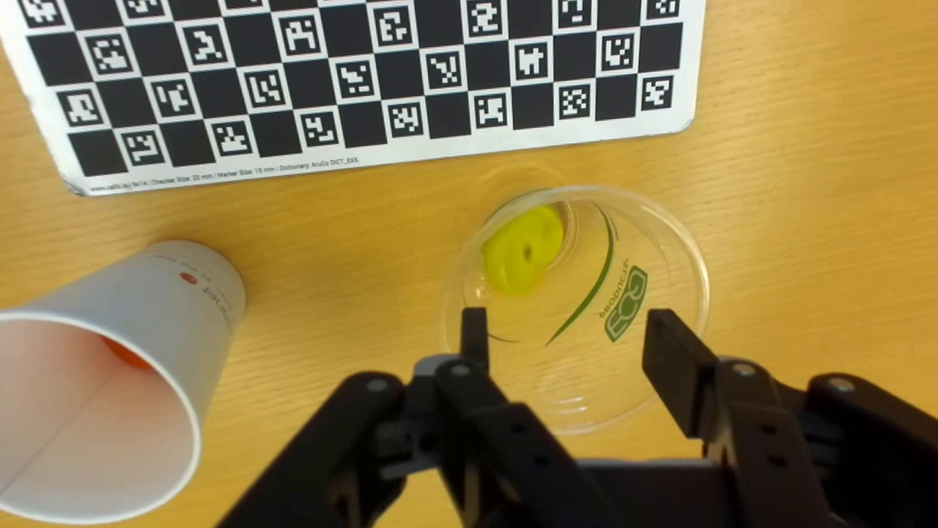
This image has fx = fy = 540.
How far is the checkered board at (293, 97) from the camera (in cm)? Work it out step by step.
Physical size ≈ 30.0 cm
Endpoints: (28, 97), (695, 97)
Size in the image = 695 - 28 = 667 px
Distance from the camera = focal length * physical size / size in the image = 540 * 30.0 / 667 = 24.3 cm
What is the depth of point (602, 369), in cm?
32.6
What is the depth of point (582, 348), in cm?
31.9
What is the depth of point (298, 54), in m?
0.23
